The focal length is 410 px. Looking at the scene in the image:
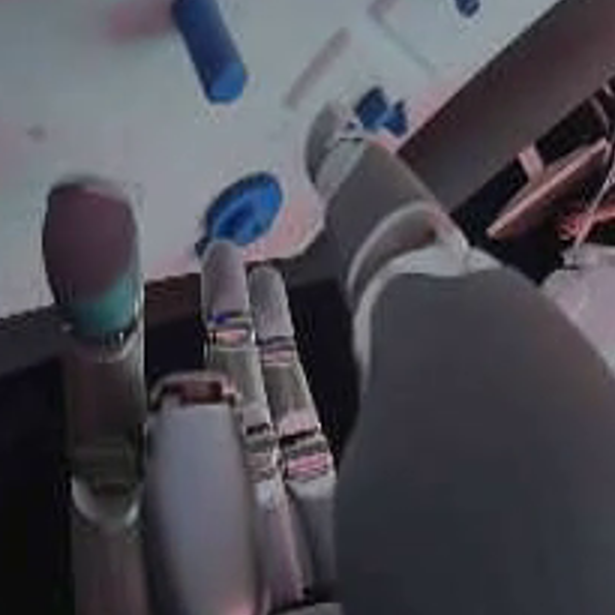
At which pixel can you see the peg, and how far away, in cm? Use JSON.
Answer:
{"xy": [205, 40], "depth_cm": 13.0}

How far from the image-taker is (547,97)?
454 millimetres

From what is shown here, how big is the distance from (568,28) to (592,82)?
24.5 centimetres

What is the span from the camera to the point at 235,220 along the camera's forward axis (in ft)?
0.960

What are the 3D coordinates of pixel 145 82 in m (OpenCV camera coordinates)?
(-0.073, -0.080, 0.166)

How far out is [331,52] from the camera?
21.5cm

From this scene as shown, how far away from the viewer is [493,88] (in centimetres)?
36.5

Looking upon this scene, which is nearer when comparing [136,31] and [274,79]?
[136,31]

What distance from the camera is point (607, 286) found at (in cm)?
30.3

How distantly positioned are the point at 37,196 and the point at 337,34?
165 millimetres

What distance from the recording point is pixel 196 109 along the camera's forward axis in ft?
0.651

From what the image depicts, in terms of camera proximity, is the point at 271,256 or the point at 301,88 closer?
the point at 301,88

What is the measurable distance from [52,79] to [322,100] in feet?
0.519

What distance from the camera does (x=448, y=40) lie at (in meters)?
0.250

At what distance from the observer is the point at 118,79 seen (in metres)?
0.156

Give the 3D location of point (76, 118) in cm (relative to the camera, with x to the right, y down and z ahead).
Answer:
(-10.1, -6.6, 15.6)

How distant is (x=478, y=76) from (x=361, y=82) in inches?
6.11

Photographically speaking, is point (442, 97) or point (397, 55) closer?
point (397, 55)
